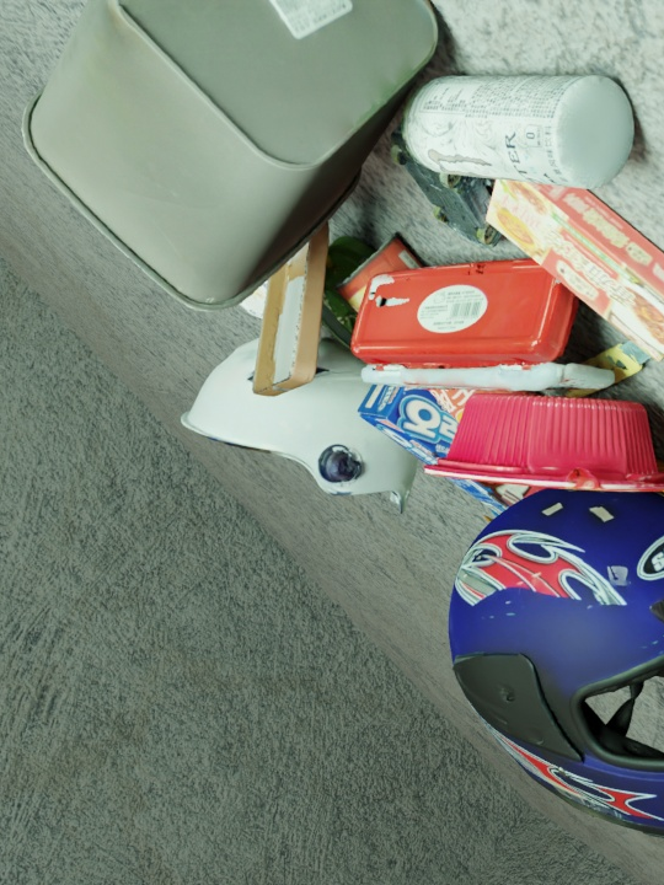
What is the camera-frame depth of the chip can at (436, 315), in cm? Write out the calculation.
Opposite edges: (338, 292), (561, 288)
Physical size parallel to the image plane ≈ 19.1 cm
Apparent size = √((561 - 338)² + (292 - 288)²) = 223 px
Focal length ≈ 1130 px
Depth = focal length · physical size / apparent size = 1130 · 19.1 / 223 = 96.8 cm
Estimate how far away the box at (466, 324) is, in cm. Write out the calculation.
Opposite edges: (361, 374), (614, 375)
Physical size parallel to the image plane ≈ 19.0 cm
Apparent size = √((614 - 361)² + (375 - 374)²) = 253 px
Depth = focal length · physical size / apparent size = 1130 · 19.0 / 253 = 84.9 cm
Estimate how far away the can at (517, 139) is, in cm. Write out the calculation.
Opposite edges: (401, 132), (634, 132)
Physical size parallel to the image plane ≈ 13.2 cm
Apparent size = 634 - 401 = 233 px
Depth = focal length · physical size / apparent size = 1130 · 13.2 / 233 = 64.0 cm
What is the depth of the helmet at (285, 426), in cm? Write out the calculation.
Opposite edges: (210, 372), (417, 466)
Physical size parallel to the image plane ≈ 24.0 cm
Apparent size = √((417 - 210)² + (466 - 372)²) = 227 px
Depth = focal length · physical size / apparent size = 1130 · 24.0 / 227 = 119.5 cm
